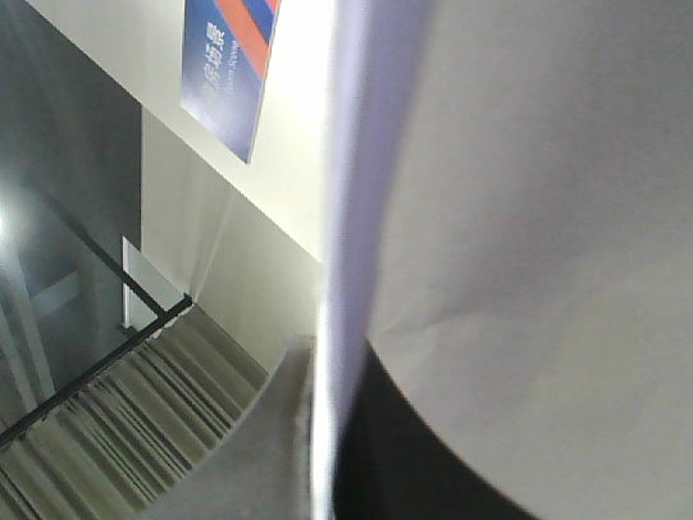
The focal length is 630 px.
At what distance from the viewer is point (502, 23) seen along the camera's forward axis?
249 millimetres

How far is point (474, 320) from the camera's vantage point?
0.293 m

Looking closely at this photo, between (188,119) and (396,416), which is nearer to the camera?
(396,416)

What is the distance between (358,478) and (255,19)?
149.4cm

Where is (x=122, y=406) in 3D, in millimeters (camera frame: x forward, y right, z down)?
(3674, -1287, 840)

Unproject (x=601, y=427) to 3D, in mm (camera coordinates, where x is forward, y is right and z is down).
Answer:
(315, 121, 80)

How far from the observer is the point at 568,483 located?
0.323 meters

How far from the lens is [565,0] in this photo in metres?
0.233

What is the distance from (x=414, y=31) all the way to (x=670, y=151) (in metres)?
0.103

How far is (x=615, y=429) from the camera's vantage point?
12.28 inches

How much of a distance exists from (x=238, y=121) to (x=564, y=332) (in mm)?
1524

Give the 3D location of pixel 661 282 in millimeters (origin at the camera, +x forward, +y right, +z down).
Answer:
(259, 125, 9)

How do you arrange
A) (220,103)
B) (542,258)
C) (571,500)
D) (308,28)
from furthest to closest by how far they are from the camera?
(220,103) > (308,28) > (571,500) > (542,258)

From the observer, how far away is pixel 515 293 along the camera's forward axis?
0.283m

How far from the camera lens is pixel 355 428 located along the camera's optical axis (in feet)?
0.298

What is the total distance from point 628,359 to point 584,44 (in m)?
0.139

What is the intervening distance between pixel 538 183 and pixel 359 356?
178 mm

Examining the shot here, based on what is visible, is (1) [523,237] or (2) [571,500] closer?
(1) [523,237]

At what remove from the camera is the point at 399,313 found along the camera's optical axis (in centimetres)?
30.0

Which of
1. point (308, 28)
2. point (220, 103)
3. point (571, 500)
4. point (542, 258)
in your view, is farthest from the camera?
point (220, 103)

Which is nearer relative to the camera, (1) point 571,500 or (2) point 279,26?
(1) point 571,500

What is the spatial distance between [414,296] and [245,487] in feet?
0.755

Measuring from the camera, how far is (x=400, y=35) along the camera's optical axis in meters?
0.223
